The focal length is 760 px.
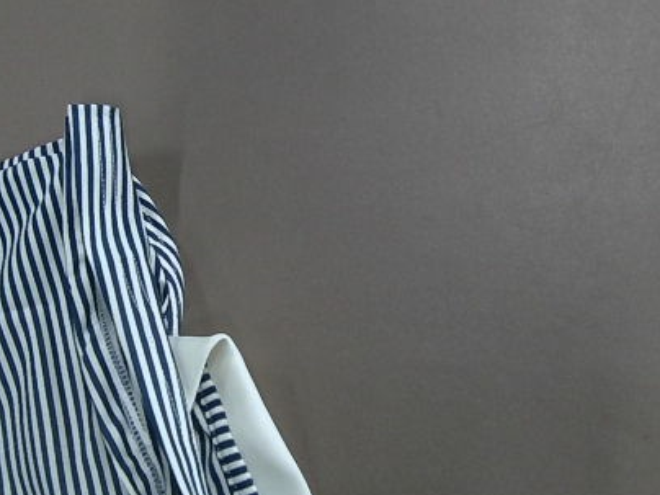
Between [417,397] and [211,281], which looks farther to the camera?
[211,281]

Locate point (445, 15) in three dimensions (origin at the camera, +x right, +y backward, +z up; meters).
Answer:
(0.059, -0.399, 0.120)

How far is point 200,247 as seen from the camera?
382 mm

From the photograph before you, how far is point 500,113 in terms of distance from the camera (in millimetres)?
379

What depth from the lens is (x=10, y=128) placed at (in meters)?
0.416

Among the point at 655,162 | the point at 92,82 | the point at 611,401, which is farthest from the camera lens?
the point at 92,82

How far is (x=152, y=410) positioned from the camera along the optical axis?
319mm

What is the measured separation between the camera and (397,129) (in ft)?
1.261

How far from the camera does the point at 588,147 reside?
36.8 centimetres

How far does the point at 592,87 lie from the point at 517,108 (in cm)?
3.7

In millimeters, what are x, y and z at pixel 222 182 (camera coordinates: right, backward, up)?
(-55, -390, 34)

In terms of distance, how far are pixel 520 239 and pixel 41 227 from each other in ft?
0.764

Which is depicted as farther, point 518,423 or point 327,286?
point 327,286

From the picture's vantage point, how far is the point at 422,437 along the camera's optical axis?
0.340 metres

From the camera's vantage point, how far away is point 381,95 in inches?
15.40

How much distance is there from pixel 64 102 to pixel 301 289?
0.174m

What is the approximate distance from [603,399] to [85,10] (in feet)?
1.121

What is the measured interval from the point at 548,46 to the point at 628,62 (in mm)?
39

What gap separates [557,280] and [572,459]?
0.265 ft

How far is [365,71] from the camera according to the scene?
1.300 feet

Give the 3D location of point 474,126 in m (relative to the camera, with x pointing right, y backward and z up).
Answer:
(0.071, -0.379, 0.059)

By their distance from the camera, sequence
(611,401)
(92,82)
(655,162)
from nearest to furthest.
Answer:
(611,401) < (655,162) < (92,82)
